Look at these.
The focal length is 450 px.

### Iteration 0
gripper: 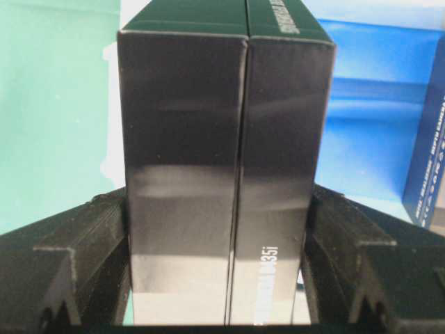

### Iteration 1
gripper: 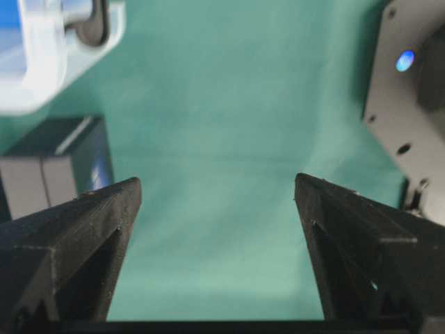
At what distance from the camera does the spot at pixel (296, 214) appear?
422 millimeters
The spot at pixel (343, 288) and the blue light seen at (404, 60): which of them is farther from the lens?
the blue light seen at (404, 60)
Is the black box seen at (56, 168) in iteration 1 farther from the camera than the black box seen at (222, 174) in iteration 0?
yep
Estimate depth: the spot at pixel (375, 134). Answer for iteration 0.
394 millimeters
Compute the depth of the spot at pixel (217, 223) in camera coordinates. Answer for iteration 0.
123 millimeters
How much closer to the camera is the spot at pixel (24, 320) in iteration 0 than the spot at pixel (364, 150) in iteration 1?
317 millimeters
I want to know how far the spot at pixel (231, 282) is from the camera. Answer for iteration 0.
134 millimeters
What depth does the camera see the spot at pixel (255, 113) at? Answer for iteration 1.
385 millimeters
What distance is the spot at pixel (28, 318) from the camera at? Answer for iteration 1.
82 millimeters
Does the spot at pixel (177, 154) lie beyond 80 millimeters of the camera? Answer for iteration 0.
yep
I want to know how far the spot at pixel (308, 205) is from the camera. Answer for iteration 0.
119 millimeters
